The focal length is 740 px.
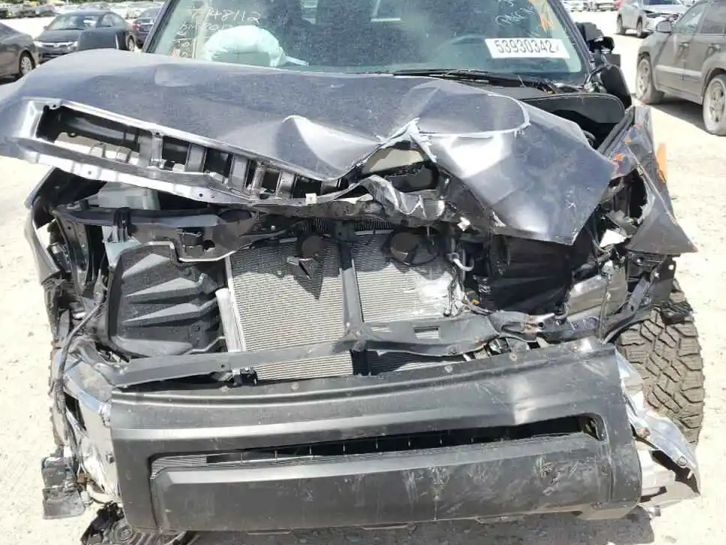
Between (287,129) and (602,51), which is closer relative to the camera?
(287,129)

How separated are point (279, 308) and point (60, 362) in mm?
703

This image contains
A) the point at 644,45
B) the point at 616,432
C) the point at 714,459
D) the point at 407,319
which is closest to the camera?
the point at 616,432

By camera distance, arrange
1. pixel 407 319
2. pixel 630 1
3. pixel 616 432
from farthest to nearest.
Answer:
1. pixel 630 1
2. pixel 407 319
3. pixel 616 432

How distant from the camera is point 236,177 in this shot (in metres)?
2.10

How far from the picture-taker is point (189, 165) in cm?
211

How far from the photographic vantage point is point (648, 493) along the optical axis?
87.3 inches

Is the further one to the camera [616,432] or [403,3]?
[403,3]

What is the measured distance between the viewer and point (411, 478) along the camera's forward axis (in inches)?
78.8

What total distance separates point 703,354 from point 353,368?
2407 millimetres

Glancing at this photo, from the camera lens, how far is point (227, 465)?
203cm

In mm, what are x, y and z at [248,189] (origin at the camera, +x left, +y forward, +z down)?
(326, 2097, -237)

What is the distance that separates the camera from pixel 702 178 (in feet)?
24.3

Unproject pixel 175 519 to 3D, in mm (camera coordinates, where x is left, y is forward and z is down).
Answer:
(512, 2038, 672)

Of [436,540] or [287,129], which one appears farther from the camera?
[436,540]

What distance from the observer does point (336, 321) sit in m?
2.42

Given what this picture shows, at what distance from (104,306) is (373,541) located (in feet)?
4.14

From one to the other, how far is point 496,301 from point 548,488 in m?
0.67

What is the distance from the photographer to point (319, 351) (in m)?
2.23

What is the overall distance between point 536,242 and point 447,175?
405mm

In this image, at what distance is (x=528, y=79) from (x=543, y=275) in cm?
111

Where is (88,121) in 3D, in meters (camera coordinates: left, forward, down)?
(0.83, 2.19, -0.45)

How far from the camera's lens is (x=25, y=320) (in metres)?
4.36
